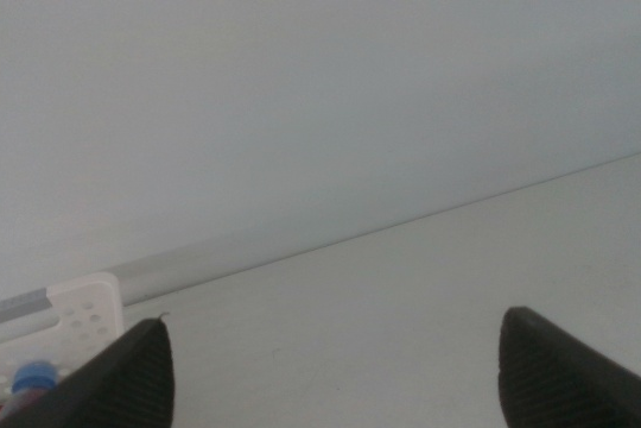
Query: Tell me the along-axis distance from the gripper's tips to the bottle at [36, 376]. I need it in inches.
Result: 10.9 in
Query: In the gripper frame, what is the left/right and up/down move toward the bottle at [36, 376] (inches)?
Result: Left: 9.5 in, down: 8.6 in
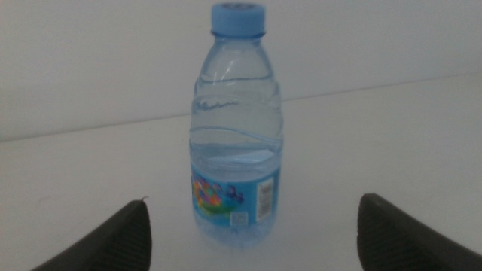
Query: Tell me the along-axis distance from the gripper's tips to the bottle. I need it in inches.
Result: 3.8 in
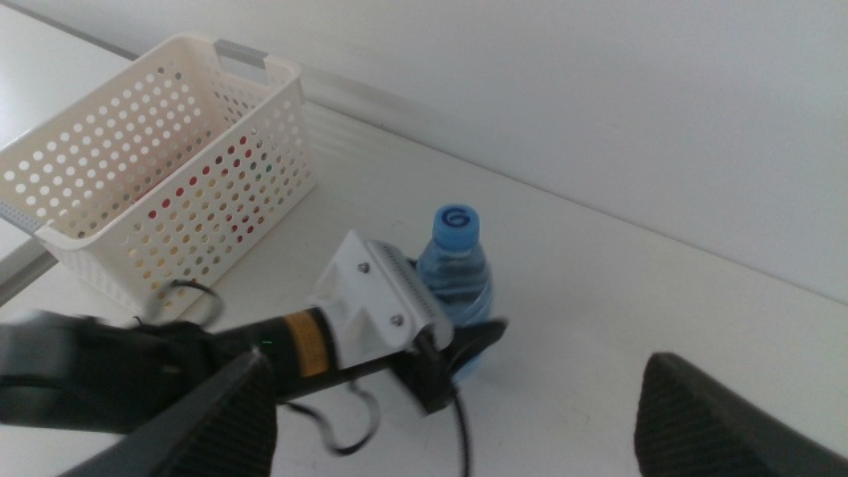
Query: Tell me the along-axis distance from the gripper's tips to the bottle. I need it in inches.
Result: 11.4 in
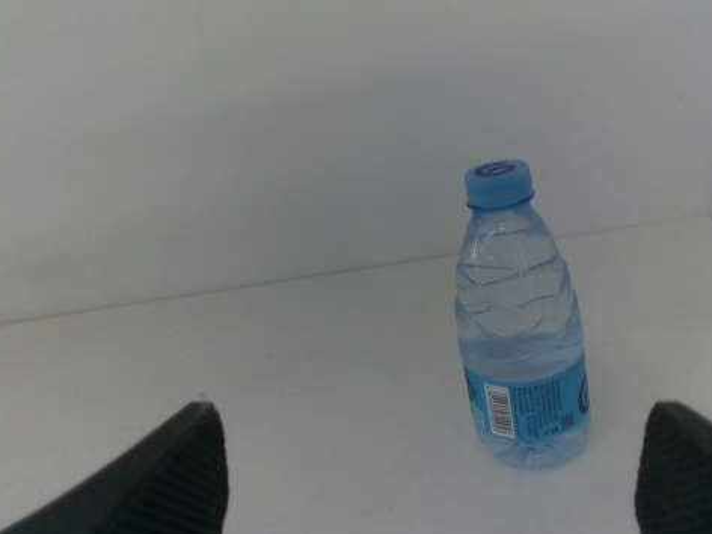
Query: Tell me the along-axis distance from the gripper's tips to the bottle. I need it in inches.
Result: 8.0 in
